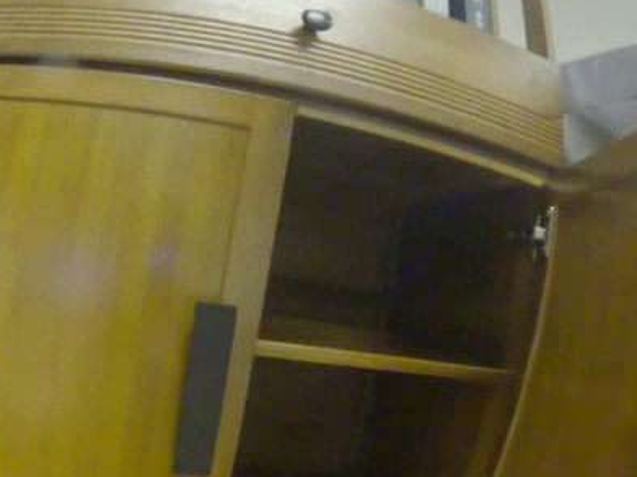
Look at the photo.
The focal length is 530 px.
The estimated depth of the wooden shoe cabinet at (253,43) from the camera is 426 mm.
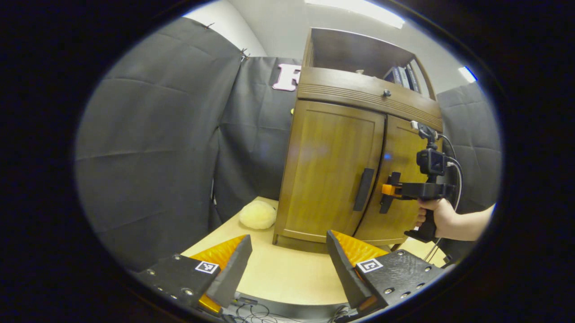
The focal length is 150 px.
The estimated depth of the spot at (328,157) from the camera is 421 mm.
